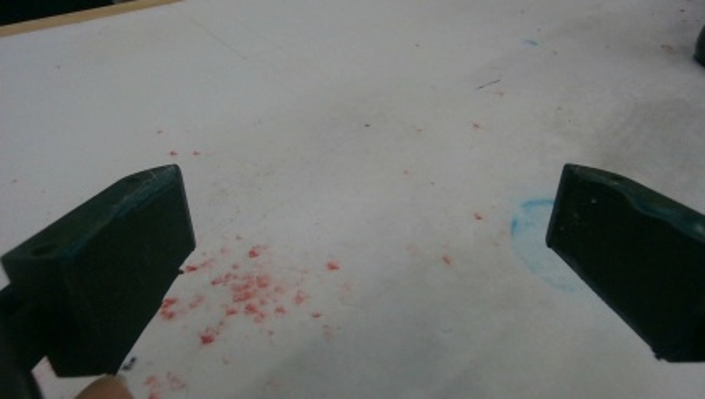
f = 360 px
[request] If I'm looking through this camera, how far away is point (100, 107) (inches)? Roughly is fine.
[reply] 9 in, roughly.
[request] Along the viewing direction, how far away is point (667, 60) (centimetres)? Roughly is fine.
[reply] About 27 cm from the camera.
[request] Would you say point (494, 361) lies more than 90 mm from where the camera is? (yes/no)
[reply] Yes
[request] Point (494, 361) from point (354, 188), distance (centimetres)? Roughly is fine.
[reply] Somewhere around 9 cm.
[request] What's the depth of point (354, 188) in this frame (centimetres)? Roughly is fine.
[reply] About 17 cm from the camera.
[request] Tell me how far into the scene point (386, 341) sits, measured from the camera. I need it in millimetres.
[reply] Somewhere near 123 mm.
